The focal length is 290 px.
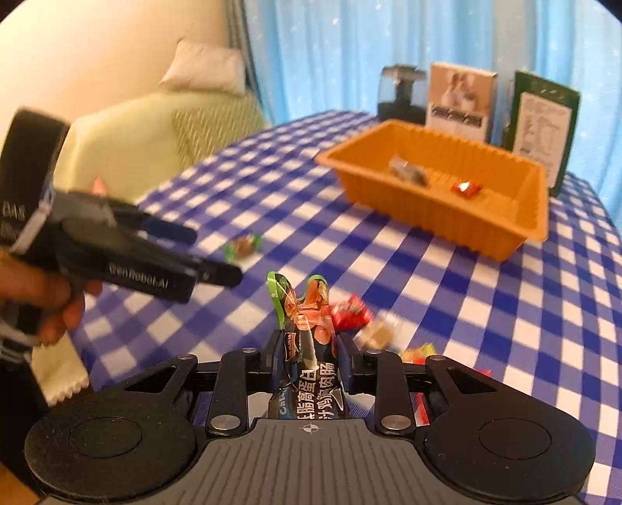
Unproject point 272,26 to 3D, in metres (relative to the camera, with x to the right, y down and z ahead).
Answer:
(-0.188, -1.203, 1.064)

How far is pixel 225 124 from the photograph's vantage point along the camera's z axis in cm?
119.6

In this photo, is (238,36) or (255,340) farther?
(238,36)

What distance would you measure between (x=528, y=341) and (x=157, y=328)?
0.336 m

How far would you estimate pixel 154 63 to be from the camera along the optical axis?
110.1 centimetres

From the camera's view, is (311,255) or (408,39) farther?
(408,39)

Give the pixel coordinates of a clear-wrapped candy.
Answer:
[379, 330]

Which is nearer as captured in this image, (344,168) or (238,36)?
(344,168)

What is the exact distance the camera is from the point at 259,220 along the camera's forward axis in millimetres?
360

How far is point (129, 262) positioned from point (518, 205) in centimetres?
46.7

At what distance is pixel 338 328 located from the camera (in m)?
0.213

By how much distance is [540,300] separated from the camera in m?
0.228

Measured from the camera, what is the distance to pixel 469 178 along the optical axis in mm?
393

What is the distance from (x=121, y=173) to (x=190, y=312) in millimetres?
1249

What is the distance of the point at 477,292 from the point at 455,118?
0.431 meters

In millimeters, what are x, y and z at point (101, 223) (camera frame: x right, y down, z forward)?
(-134, -29, 150)

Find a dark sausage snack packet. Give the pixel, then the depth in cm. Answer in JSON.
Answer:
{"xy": [307, 373], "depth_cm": 12.1}

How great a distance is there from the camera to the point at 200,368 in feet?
0.277

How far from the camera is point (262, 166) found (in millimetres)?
487
